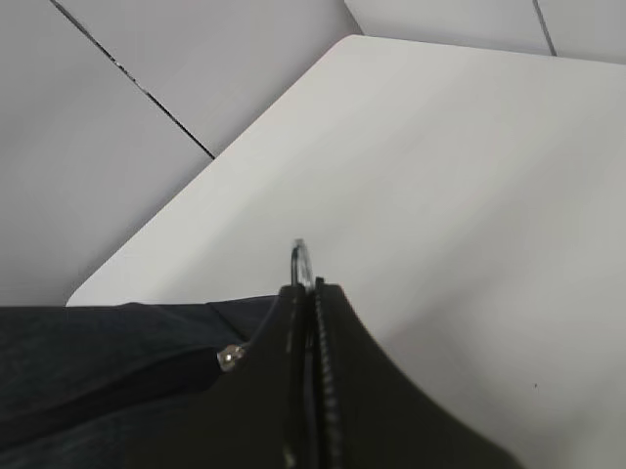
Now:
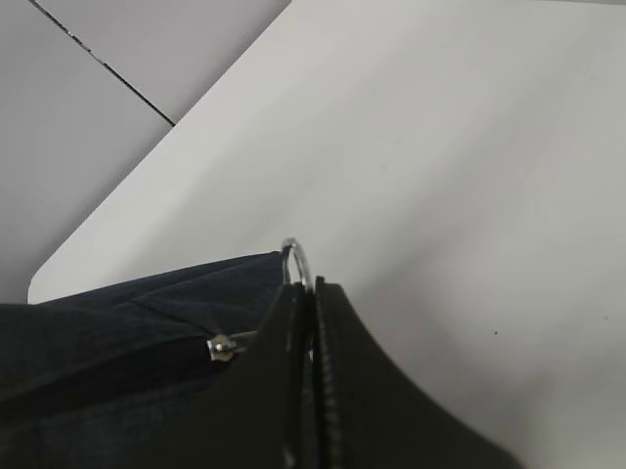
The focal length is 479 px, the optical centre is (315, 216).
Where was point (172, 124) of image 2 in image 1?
[212, 157]
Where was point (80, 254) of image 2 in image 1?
[116, 277]
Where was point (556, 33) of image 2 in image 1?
[593, 91]
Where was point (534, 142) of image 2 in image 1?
[571, 196]
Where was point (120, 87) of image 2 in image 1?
[165, 119]
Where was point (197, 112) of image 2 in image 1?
[235, 146]
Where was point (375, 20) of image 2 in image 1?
[413, 67]
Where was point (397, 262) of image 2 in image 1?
[433, 305]
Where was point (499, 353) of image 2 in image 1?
[535, 404]
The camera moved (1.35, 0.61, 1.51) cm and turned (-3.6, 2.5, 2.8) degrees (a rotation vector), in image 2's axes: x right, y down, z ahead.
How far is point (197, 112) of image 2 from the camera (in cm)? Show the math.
In image 1: (235, 146)
Lens distortion: small
Corrected for the turn = (235, 146) rotated by (3.6, -2.5, -2.8) degrees = (208, 119)
Parallax in x = 208 - 197 = 11 px
Pixels from centre = 208 - 315 = -107 px
Depth = (focal length · move right - pixels from centre · move ahead) / parallax = (479 · 1.35 - (-107) · 1.51) / 11 = (646.65 - (-161.57)) / 11 = 808.22 / 11 = 73.5 cm
